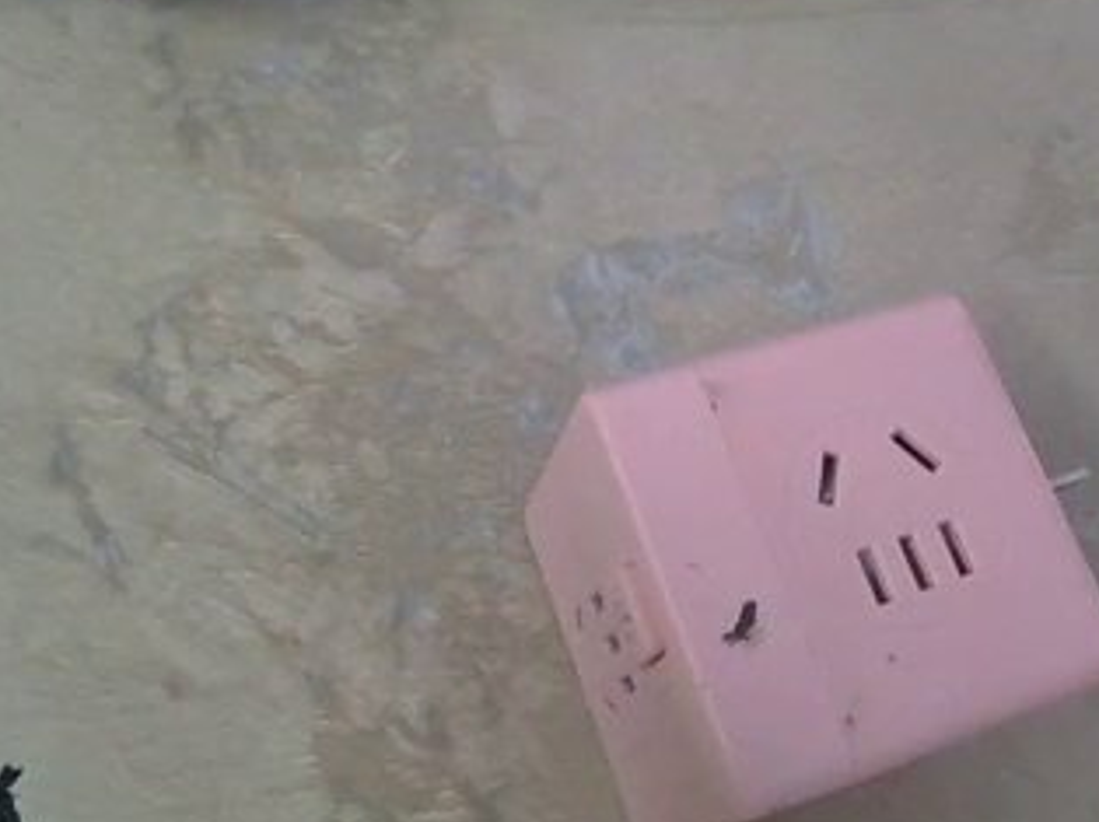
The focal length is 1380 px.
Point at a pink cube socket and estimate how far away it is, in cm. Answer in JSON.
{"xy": [813, 561], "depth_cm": 17.8}
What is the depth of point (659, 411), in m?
0.18
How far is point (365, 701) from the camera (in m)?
0.22
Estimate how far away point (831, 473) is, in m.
0.18
